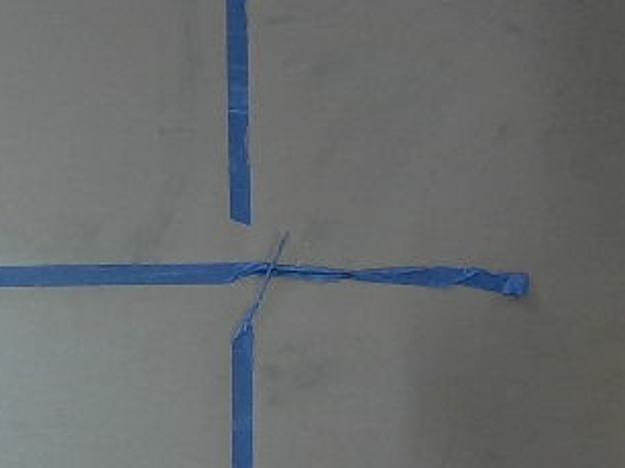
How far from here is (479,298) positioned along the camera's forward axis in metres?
0.458

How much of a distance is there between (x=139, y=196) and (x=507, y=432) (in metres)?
0.207

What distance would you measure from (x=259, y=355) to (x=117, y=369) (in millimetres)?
68

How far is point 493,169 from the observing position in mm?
456

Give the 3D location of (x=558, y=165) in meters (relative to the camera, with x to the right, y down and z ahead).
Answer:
(0.115, -0.032, 0.459)

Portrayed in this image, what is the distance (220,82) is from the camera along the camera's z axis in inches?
17.46

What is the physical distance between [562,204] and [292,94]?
0.138m

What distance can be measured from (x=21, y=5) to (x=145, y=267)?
0.452 ft

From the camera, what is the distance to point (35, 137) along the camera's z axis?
1.433 ft

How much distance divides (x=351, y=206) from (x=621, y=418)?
0.162 m

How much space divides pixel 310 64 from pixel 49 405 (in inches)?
8.03

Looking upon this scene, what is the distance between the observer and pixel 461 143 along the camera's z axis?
454mm

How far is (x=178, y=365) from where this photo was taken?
44.6 centimetres

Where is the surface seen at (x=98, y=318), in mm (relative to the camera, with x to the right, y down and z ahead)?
(-101, 40, 442)

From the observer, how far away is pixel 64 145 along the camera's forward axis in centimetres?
43.8

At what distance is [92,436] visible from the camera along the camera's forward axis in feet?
1.457

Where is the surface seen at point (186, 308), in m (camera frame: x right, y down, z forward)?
(-0.060, 0.035, 0.446)

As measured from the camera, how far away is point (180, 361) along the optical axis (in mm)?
446
